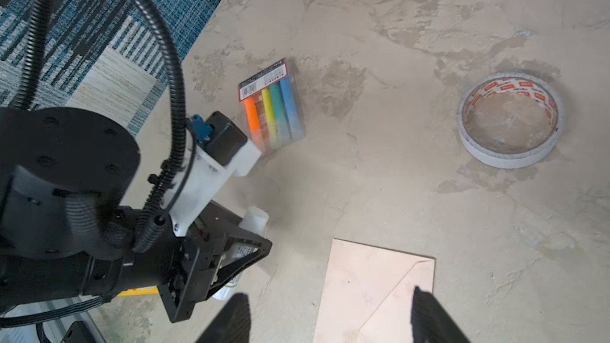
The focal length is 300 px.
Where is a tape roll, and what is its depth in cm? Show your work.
Position in the image: (504, 82)
Edges: (506, 72), (516, 167)
Span in the image = sqrt((516 - 506)^2 + (167 - 72)^2) = 96 px
Physical span: about 9.3 cm
Distance from the camera = focal length * physical span / span in the image = 300 * 9.3 / 96 = 29.1 cm
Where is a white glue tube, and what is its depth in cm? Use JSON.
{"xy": [254, 222], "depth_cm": 31.4}
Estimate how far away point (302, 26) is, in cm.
51.2
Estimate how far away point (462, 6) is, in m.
0.394
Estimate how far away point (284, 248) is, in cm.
36.7
